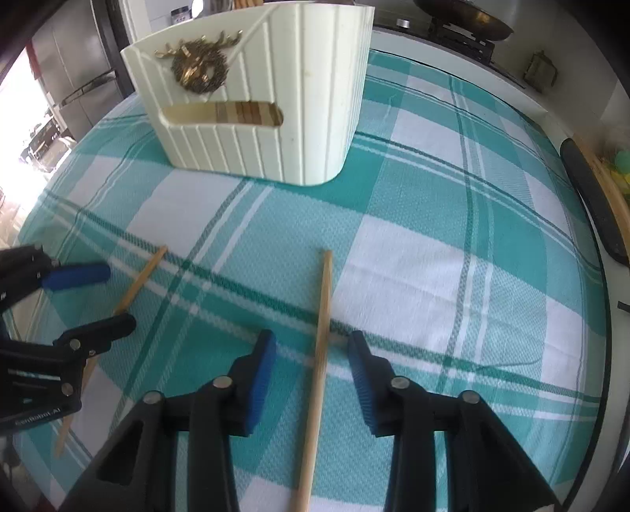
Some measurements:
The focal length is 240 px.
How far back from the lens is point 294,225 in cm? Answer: The depth is 15.0 cm.
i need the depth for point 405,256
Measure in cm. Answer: About 14.2 cm from the camera.
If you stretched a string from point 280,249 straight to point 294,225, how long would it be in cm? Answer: Looks like 1.8 cm.
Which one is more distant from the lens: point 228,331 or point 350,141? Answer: Point 350,141, by depth.
